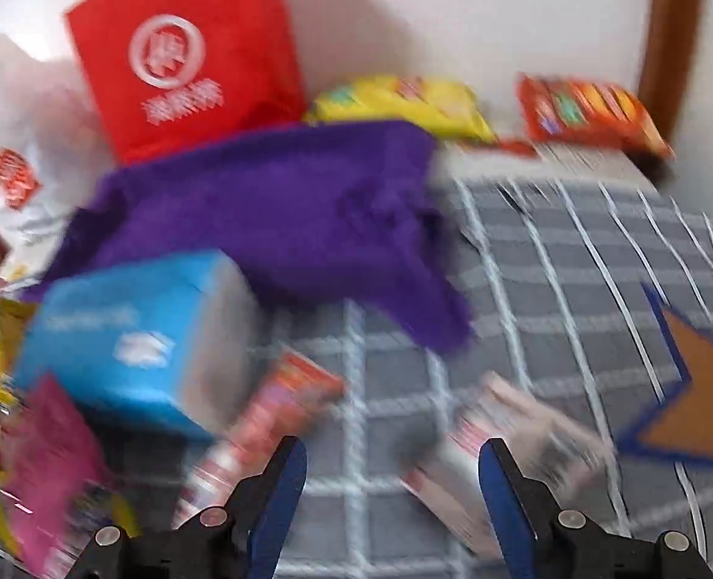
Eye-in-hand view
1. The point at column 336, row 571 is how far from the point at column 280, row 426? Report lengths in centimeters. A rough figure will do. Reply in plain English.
7 centimeters or so.
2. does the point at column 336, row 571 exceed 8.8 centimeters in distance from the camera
Yes.
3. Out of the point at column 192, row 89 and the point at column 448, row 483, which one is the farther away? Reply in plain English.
The point at column 192, row 89 is further.
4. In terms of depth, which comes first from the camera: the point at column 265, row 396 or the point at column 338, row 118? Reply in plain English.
The point at column 265, row 396 is closer to the camera.
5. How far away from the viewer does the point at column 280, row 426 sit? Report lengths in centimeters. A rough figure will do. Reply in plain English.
I'd say 16 centimeters.
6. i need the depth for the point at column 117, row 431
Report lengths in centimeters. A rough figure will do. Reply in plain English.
Around 18 centimeters.
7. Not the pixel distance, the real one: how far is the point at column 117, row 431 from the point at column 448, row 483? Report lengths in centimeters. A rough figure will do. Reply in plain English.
It comes to 19 centimeters.
